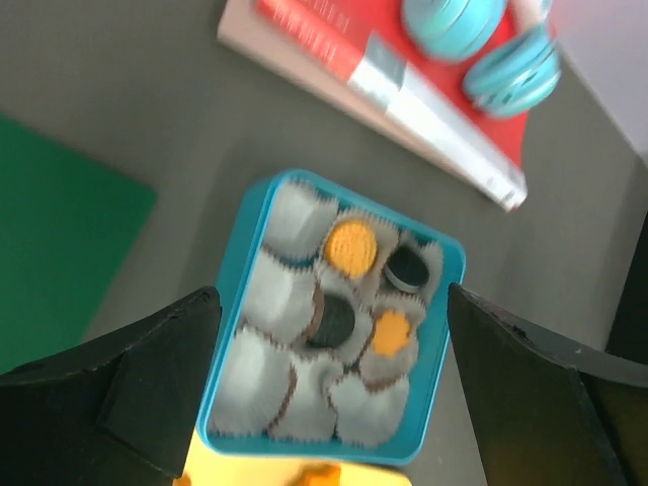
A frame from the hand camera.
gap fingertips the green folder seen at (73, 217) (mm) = 181
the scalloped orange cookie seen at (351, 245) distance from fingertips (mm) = 181
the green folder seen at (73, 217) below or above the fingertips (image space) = above
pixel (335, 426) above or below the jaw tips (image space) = below
